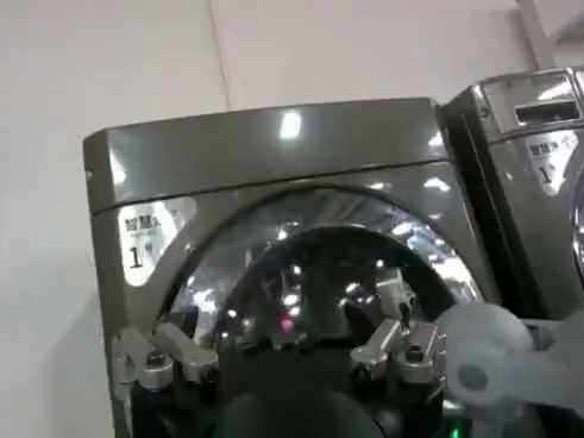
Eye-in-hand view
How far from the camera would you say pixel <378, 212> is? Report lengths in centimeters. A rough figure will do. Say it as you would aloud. Sixty-five centimetres.
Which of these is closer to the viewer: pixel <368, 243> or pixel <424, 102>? Pixel <368, 243>.
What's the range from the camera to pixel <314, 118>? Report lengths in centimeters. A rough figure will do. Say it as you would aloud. Sixty-eight centimetres.
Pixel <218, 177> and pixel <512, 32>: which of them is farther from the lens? Pixel <512, 32>.
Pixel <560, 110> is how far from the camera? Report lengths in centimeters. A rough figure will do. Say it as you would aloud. Eighty-one centimetres.
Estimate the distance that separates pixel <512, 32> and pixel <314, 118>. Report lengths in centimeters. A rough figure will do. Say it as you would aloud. One hundred eighty-four centimetres.
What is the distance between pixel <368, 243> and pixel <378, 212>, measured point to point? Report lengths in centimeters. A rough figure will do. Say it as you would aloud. Six centimetres.
